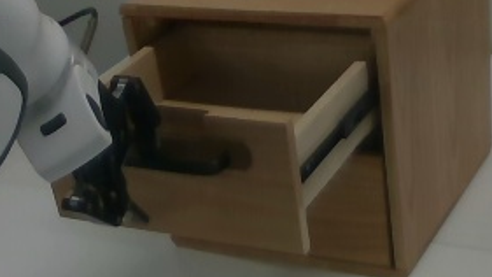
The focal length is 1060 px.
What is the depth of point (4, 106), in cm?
77.0
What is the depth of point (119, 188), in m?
0.972
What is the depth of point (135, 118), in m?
1.018
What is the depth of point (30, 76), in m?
0.814
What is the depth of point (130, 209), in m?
1.010
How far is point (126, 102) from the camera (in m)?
0.981
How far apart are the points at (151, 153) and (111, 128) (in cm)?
11.6
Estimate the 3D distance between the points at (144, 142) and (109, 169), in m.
0.060
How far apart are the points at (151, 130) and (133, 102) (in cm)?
4.4
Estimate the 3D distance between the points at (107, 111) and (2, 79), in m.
0.150
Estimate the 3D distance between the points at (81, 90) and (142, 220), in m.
0.213
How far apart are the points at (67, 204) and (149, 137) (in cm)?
11.3
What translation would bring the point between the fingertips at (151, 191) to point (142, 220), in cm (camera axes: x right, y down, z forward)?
-0.6, 2.9, -1.7
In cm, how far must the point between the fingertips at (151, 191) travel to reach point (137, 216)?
3.8
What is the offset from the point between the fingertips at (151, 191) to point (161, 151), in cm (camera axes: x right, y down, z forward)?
1.1, -3.9, -0.7
